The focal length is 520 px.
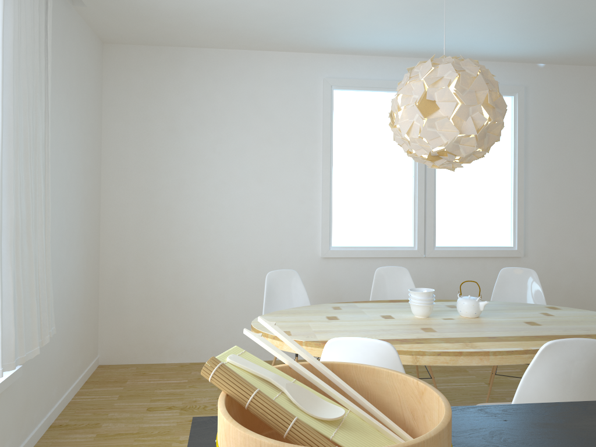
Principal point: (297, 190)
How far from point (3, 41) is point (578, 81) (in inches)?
187

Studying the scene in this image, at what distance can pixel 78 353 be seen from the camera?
12.3ft

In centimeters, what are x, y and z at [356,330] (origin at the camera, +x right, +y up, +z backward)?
(31, -73, -270)

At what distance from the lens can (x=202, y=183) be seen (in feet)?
14.5

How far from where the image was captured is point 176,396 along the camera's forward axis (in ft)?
12.0

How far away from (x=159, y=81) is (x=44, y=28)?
1.57 meters

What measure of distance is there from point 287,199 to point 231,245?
62cm

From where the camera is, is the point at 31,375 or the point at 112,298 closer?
the point at 31,375

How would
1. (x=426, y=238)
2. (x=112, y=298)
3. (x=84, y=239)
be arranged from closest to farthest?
(x=84, y=239), (x=112, y=298), (x=426, y=238)

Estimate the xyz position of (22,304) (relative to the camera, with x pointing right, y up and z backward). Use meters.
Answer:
(-1.30, -0.53, -2.43)

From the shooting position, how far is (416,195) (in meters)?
4.64

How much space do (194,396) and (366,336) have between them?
5.54 ft

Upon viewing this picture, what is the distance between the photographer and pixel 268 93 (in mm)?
4515

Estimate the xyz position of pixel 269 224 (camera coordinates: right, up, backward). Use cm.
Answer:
(-25, -29, -450)

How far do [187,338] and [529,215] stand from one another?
3296mm

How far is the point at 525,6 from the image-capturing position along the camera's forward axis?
342cm

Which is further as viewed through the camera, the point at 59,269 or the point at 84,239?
the point at 84,239

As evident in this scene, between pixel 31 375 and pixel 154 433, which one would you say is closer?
pixel 31 375

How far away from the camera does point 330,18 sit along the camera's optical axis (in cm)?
369

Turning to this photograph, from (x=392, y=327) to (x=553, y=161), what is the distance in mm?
2994

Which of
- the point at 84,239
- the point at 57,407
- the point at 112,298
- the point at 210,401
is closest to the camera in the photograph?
the point at 57,407

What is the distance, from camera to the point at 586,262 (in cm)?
487

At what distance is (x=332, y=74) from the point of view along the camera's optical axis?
4.59 metres
